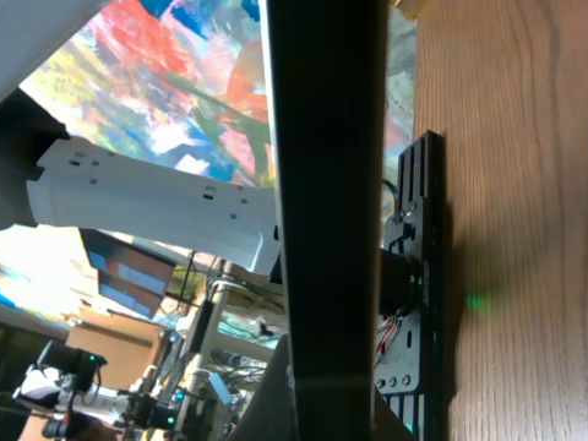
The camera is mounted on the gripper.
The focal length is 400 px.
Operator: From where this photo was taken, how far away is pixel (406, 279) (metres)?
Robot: Approximately 0.374 metres
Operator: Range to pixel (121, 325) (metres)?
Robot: Approximately 3.436 metres
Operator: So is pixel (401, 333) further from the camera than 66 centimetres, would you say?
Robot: No
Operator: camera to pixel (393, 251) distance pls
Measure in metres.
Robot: Approximately 0.433 metres
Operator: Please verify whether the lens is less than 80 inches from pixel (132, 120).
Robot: Yes
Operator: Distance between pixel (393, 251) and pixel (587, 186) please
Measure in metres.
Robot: Approximately 0.194 metres
